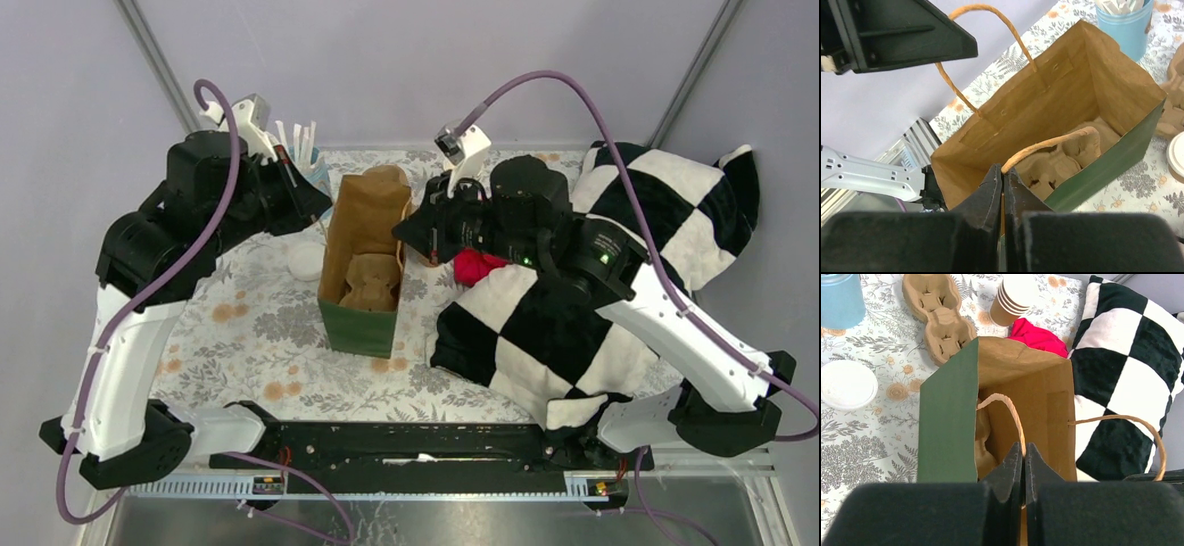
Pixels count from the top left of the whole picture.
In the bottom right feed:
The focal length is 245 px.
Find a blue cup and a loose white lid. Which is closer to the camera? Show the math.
Blue cup: pixel (828, 299), depth ~ 38.7 cm
Loose white lid: pixel (846, 384), depth ~ 44.0 cm
Compare the depths: 38.7 < 44.0
Answer: blue cup
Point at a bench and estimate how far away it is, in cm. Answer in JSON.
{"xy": [838, 443], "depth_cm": 44.0}
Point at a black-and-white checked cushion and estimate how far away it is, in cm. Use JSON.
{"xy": [1128, 347], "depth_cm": 59.6}
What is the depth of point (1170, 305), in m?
0.788
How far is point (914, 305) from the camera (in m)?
0.480
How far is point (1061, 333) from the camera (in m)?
0.753
